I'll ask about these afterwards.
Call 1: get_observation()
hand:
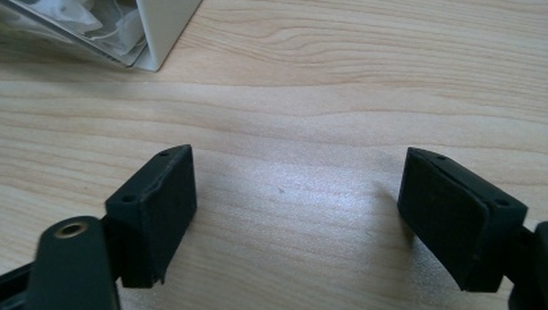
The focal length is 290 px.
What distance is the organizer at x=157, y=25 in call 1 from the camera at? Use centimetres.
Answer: About 12.2 cm.
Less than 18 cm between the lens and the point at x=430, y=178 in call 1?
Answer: Yes.
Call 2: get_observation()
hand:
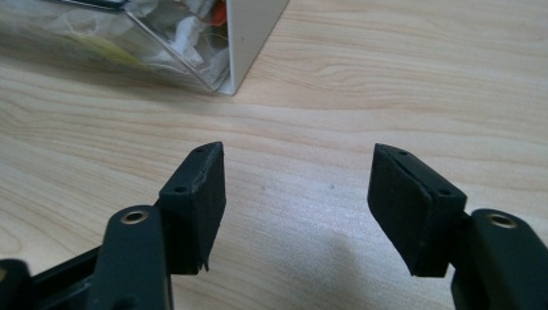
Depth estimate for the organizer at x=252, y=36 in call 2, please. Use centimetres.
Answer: About 17.4 cm.
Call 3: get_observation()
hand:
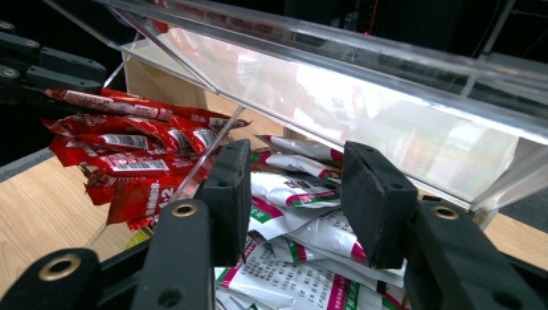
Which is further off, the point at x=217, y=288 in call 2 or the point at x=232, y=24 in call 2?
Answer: The point at x=232, y=24 in call 2.
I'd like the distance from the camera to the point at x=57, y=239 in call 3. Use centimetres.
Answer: About 39.1 cm.
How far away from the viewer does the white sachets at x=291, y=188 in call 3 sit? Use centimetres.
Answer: About 14.4 cm.
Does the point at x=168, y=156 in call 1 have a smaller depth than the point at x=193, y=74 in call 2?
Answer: Yes.
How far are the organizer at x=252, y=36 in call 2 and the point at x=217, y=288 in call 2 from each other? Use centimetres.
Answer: About 13.9 cm.
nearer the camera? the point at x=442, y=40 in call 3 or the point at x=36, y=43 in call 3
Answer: The point at x=36, y=43 in call 3.
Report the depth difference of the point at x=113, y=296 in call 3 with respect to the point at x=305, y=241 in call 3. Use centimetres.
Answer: About -8.9 cm.
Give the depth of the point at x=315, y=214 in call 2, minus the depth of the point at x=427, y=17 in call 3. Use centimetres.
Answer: -128.7 cm.
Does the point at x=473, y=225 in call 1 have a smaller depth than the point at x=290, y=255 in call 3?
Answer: Yes.
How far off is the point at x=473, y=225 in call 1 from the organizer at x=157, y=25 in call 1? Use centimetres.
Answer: About 13.2 cm.
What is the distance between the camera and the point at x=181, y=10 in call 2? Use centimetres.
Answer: About 13.7 cm.
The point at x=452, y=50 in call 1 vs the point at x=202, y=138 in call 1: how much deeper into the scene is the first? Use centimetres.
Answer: About 2.3 cm.
